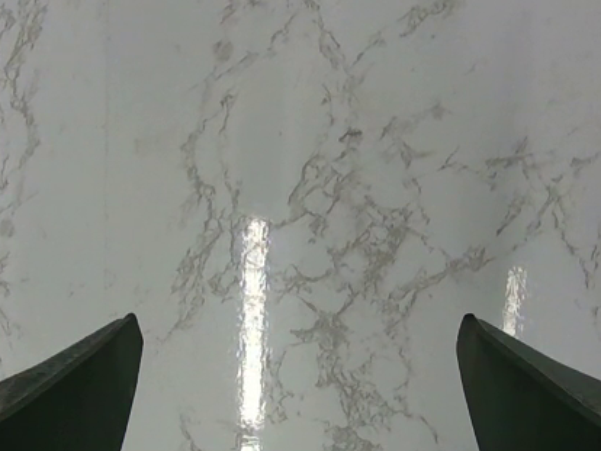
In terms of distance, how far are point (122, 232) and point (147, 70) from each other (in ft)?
0.342

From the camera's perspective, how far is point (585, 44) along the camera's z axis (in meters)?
0.295

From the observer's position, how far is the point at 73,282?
37.6 centimetres

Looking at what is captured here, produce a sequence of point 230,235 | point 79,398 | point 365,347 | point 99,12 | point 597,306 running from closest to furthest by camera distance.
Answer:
point 79,398
point 597,306
point 365,347
point 230,235
point 99,12

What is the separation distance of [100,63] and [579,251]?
0.310 metres

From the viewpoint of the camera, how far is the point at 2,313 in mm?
391

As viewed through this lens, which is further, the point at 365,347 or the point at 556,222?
the point at 365,347

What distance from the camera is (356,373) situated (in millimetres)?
325

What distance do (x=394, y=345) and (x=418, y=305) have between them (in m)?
0.027

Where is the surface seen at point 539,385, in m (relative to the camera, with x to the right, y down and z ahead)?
(0.042, 0.028, 0.097)

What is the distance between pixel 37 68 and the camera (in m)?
0.385

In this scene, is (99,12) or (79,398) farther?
(99,12)

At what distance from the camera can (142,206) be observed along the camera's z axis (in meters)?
0.362

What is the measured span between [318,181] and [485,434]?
0.726ft

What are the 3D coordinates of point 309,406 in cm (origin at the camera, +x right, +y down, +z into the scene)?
(0.6, 10.8, 33.2)

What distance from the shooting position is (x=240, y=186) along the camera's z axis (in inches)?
13.58

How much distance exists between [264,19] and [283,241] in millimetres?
132

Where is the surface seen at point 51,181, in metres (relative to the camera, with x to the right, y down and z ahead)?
(-0.167, -0.029, 0.381)

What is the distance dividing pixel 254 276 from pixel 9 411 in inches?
10.12

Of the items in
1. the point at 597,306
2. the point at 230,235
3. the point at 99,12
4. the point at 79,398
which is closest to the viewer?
the point at 79,398

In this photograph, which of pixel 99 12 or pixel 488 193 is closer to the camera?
pixel 488 193

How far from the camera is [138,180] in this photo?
364mm

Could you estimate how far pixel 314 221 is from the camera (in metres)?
0.332
